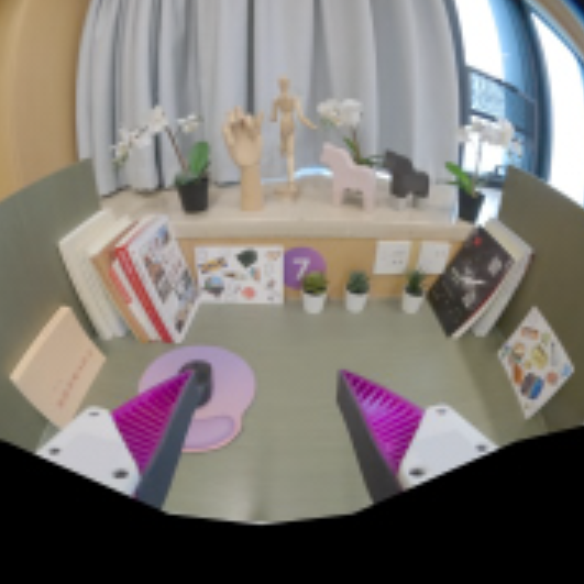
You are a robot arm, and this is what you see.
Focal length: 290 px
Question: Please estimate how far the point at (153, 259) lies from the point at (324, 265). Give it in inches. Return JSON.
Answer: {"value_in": 15}

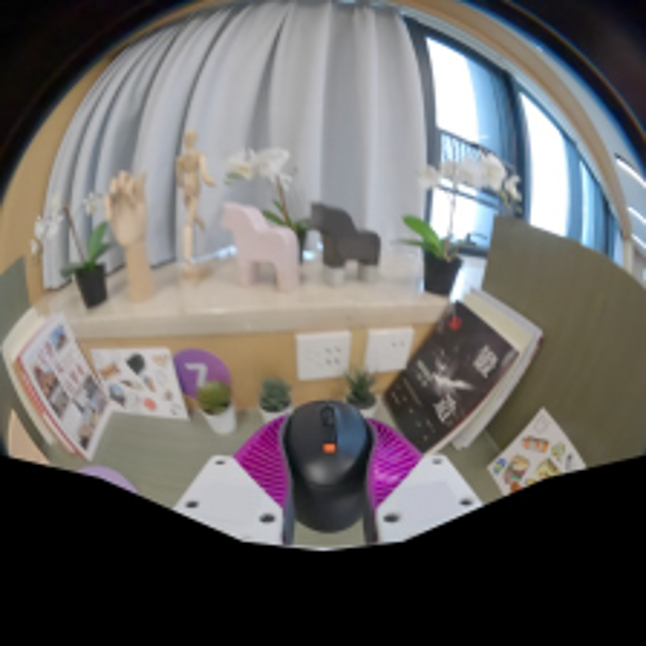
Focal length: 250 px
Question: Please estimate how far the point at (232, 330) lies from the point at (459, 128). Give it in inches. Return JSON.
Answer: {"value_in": 50}

